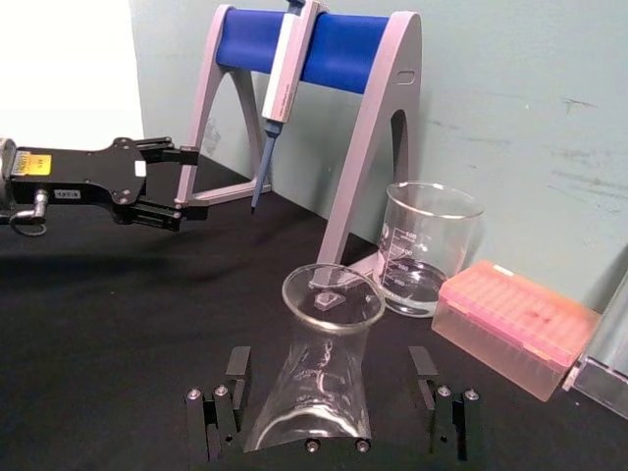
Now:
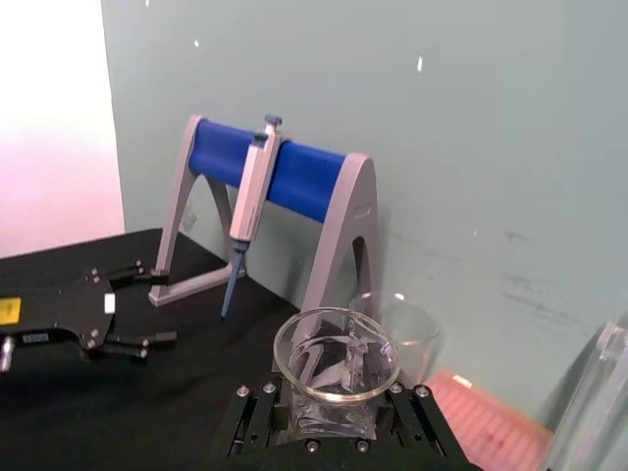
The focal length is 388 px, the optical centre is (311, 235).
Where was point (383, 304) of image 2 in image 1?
[420, 195]
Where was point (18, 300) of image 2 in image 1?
[48, 157]
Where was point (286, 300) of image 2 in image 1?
[313, 212]
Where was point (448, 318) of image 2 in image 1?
[490, 208]
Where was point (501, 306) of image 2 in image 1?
[552, 187]
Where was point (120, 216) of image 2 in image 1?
hidden
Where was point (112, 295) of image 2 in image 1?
[142, 162]
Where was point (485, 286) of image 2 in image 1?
[534, 166]
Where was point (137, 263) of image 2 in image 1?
[166, 139]
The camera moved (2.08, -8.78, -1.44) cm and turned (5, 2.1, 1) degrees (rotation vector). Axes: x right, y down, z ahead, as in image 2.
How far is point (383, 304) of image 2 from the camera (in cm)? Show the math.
Same point in image 1: (420, 195)
Lens distortion: small
Corrected for the turn = (420, 195) rotated by (-5, -2.1, -1) degrees = (404, 227)
Disparity in y = 227 - 304 = -77 px
Pixels from centre = 227 - 235 = -8 px
Depth = (focal length * move down - pixels from centre * move ahead) / disparity = (388 * (-8.78) - (-8) * (-1.44)) / (-77) = (-3406.64 - 11.52) / (-77) = -3418.16 / (-77) = 44.4 cm
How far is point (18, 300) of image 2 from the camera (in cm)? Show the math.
Same point in image 1: (48, 157)
Lens distortion: small
Corrected for the turn = (48, 157) rotated by (-5, -2.1, -1) degrees = (29, 195)
Disparity in y = 195 - 300 = -105 px
Pixels from centre = 195 - 235 = -40 px
Depth = (focal length * move down - pixels from centre * move ahead) / disparity = (388 * (-8.78) - (-40) * (-1.44)) / (-105) = (-3406.64 - 57.6) / (-105) = -3464.24 / (-105) = 33.0 cm
